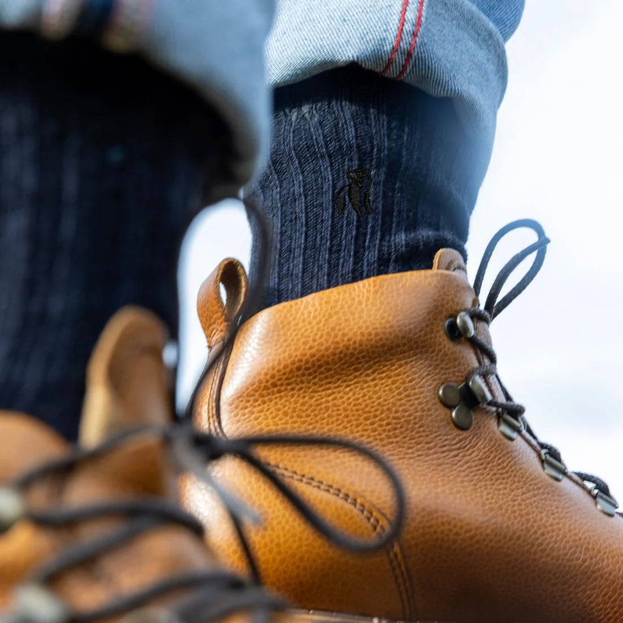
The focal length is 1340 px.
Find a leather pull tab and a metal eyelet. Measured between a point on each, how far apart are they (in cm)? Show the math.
Leather pull tab: pixel (215, 303), depth ~ 63.6 cm
Metal eyelet: pixel (456, 405), depth ~ 62.7 cm
Difference in the image plane ~ 12.3 cm
Depth difference = 63.6 - 62.7 = 0.9 cm
Total distance = sqrt(difference in the image plane**2 + depth difference**2) = sqrt(12.3**2 + 0.9**2) = 12.3 cm
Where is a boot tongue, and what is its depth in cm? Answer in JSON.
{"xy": [127, 378], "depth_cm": 47.4}
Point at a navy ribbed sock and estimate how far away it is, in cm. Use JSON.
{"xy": [361, 181], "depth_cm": 67.4}
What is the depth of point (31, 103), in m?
0.468
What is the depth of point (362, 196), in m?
0.674
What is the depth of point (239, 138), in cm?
49.8
